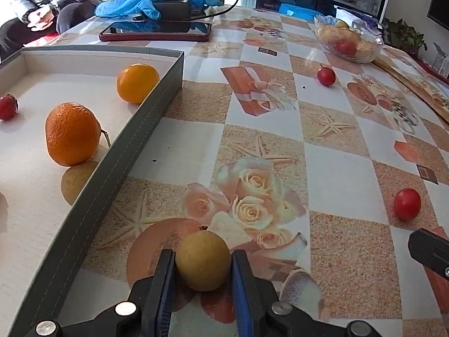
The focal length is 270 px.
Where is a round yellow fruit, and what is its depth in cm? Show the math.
Location: (202, 256)
Edges: (203, 230), (203, 291)
Apparent size = 291 − 230 = 61 px
Real size ≈ 2.6 cm
Depth = focal length × real size ÷ apparent size = 270 × 2.6 ÷ 61 = 11.5 cm
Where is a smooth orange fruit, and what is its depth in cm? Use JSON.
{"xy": [72, 127], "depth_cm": 12.1}
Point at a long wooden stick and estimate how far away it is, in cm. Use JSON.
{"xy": [380, 63], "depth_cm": 35.1}
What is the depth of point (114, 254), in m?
0.129
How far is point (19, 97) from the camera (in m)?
0.214
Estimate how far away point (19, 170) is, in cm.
15.4
